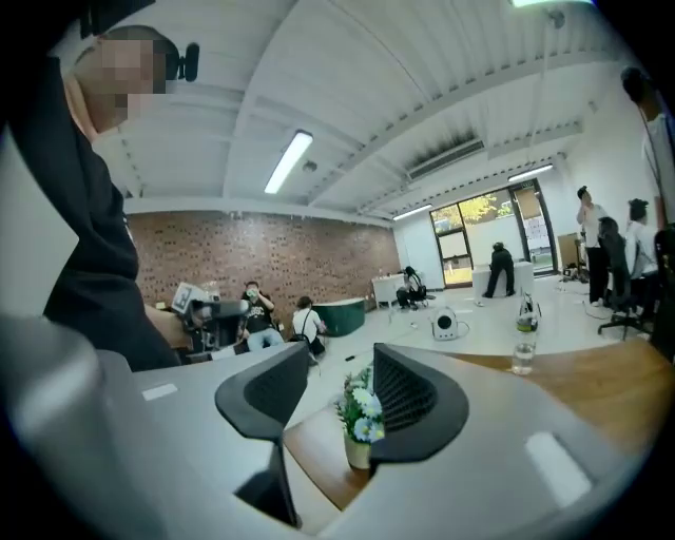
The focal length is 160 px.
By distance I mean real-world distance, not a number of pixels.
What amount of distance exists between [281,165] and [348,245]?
2.703 m

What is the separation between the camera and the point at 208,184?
2034 mm

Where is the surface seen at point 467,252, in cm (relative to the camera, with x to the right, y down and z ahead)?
(406.3, -44.3, 421.2)

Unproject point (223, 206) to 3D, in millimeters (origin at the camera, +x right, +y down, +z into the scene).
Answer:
(-2003, -1045, 2291)

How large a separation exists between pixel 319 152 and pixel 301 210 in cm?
143.1

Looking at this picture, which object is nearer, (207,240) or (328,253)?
(207,240)

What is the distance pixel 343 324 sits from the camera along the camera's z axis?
278.3 centimetres

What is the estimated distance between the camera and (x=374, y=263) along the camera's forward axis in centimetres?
468.9

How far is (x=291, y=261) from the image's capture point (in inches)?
118.76

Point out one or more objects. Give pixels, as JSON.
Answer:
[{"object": "flower", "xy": [361, 417]}]

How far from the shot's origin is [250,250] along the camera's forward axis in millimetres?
2524

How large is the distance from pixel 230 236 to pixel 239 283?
796 millimetres

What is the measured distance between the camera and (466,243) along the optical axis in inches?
165.29

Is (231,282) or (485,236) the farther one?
(485,236)

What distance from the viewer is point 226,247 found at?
89.33 inches

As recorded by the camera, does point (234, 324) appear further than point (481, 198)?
No

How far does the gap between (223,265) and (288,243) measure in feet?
4.141

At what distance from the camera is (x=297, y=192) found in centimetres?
316.0
